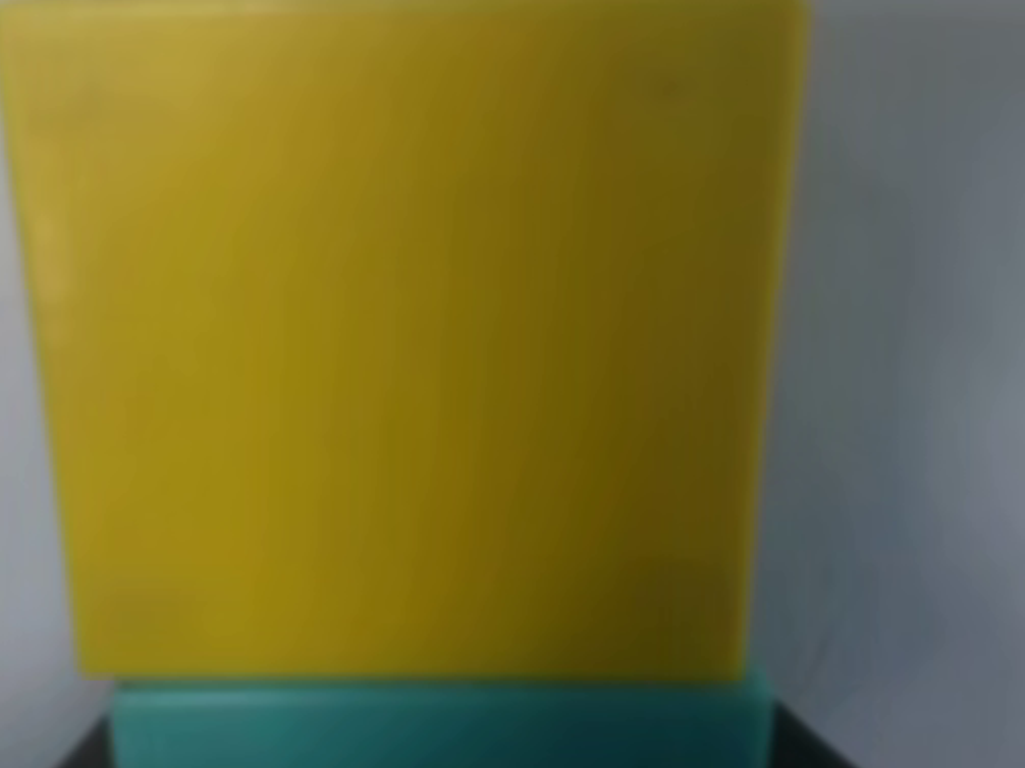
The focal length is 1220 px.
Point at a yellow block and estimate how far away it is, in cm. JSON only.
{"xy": [404, 245], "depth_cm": 7.0}
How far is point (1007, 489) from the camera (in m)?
0.108
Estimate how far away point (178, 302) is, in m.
0.071
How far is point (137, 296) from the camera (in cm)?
7.1
